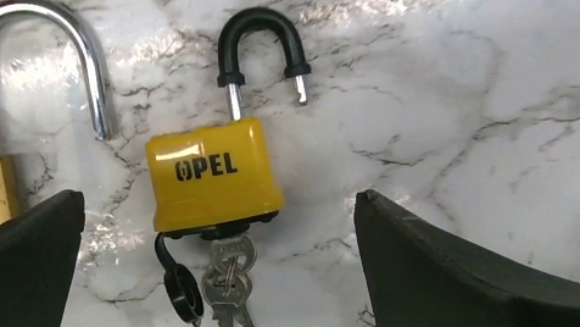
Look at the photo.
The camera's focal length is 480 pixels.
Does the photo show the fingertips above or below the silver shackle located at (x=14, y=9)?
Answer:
In the photo, the fingertips are below the silver shackle located at (x=14, y=9).
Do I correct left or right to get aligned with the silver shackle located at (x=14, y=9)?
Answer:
Left for the silver shackle located at (x=14, y=9).
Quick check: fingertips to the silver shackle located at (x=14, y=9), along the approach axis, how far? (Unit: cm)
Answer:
Approximately 7.6 centimetres.
